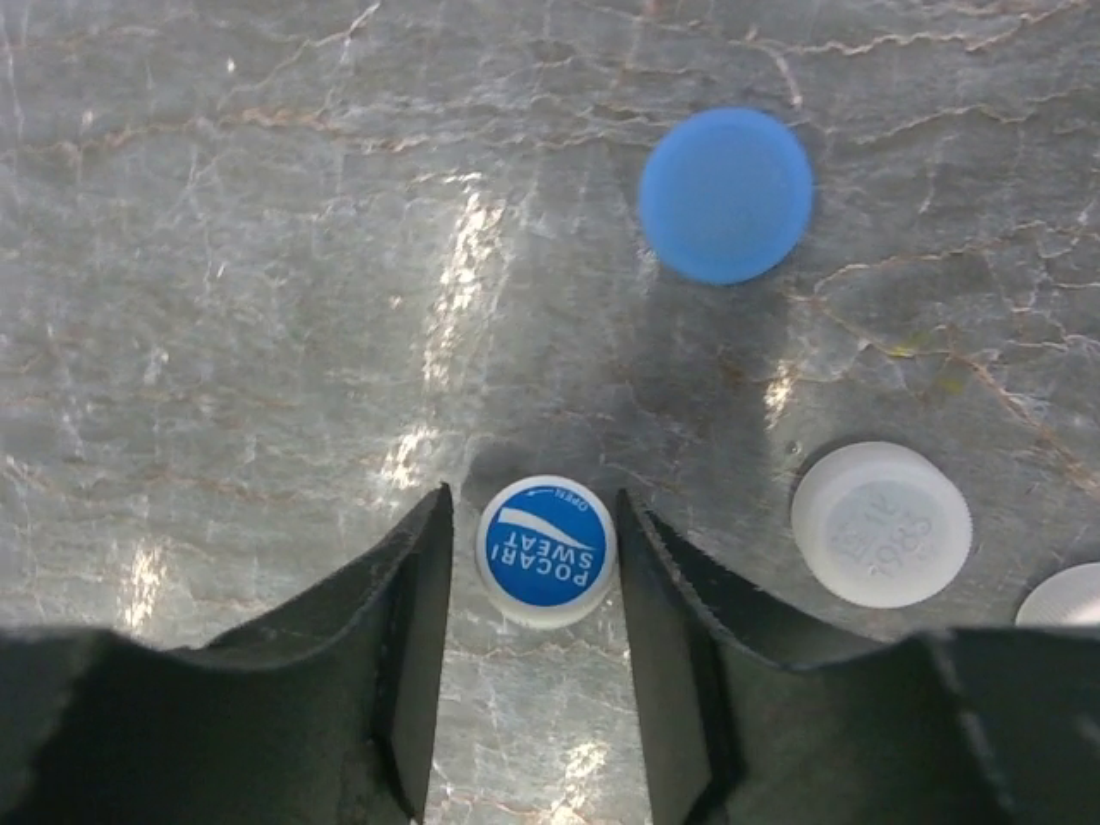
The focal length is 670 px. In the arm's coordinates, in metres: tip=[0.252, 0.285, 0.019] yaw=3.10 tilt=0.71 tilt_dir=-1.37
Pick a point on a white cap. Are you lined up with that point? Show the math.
White cap: pixel (882, 525)
Going straight down, the gripper lands at: (538, 507)
Gap right in the image ≈ 0.070 m
Gap up in the image ≈ 0.002 m
Image right, in the arm's axes = (cos(yaw), sin(yaw)) = (cos(3.10), sin(3.10)) = (-0.999, 0.042)
Image up, in the arm's axes = (-sin(yaw), cos(yaw)) = (-0.042, -0.999)
Move = gap right * image right + gap up * image up = 0.070 * (-0.999, 0.042) + 0.002 * (-0.042, -0.999) = (-0.070, 0.001) m
Goal = tip + move = (0.252, 0.285) + (-0.070, 0.001) = (0.182, 0.286) m
Length of the move = sqrt((-0.070)^2 + 0.001^2) = 0.070 m
Lined up (within 0.02 m)? 0.070 >= 0.02, so no
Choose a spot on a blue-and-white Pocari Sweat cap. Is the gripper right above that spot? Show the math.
Blue-and-white Pocari Sweat cap: pixel (547, 550)
Going straight down, the gripper lands at: (538, 507)
Gap right in the image ≈ 0.005 m
Gap up in the image ≈ -0.004 m
Image right, in the arm's axes = (cos(yaw), sin(yaw)) = (cos(3.10), sin(3.10)) = (-0.999, 0.042)
Image up, in the arm's axes = (-sin(yaw), cos(yaw)) = (-0.042, -0.999)
Move = gap right * image right + gap up * image up = 0.005 * (-0.999, 0.042) + (-0.004) * (-0.042, -0.999) = (-0.005, 0.004) m
Goal = tip + move = (0.252, 0.285) + (-0.005, 0.004) = (0.247, 0.289) m
Length of the move = sqrt((-0.005)^2 + 0.004^2) = 0.006 m
Lined up (within 0.02 m)? 0.006 < 0.02, so yes
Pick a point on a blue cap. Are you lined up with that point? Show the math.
Blue cap: pixel (726, 195)
Going straight down, the gripper lands at: (538, 507)
Gap right in the image ≈ 0.037 m
Gap up in the image ≈ 0.066 m
Image right, in the arm's axes = (cos(yaw), sin(yaw)) = (cos(3.10), sin(3.10)) = (-0.999, 0.042)
Image up, in the arm's axes = (-sin(yaw), cos(yaw)) = (-0.042, -0.999)
Move = gap right * image right + gap up * image up = 0.037 * (-0.999, 0.042) + 0.066 * (-0.042, -0.999) = (-0.040, -0.064) m
Goal = tip + move = (0.252, 0.285) + (-0.040, -0.064) = (0.212, 0.221) m
Length of the move = sqrt((-0.040)^2 + (-0.064)^2) = 0.075 m
Lined up (within 0.02 m)? 0.075 >= 0.02, so no
